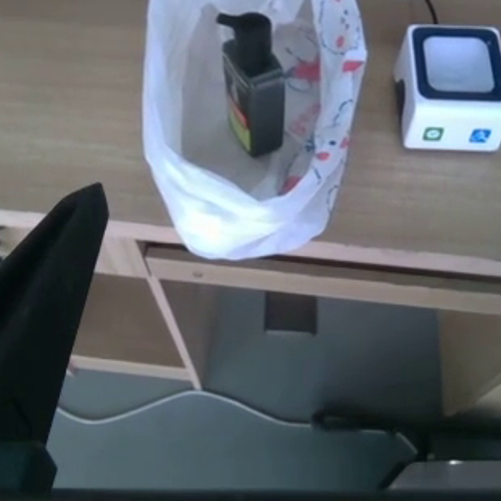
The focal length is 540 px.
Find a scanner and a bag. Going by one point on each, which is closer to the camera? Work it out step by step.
Scanner: pixel (456, 86), depth: about 50.3 cm
Bag: pixel (211, 195), depth: about 40.3 cm
Depths: 40.3 < 50.3
Closer to the camera: bag
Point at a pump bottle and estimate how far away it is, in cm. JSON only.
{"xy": [252, 82], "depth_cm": 44.9}
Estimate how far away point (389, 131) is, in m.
0.55
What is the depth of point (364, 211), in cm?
49.5
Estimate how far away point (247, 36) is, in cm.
43.4
